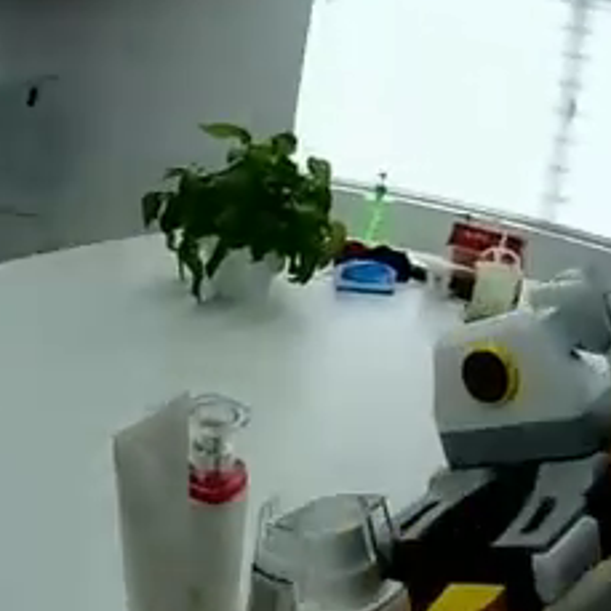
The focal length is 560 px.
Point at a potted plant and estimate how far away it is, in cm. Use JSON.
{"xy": [249, 220], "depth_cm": 96.2}
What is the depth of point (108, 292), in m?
1.061
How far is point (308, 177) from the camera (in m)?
1.048
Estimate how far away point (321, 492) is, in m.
0.545
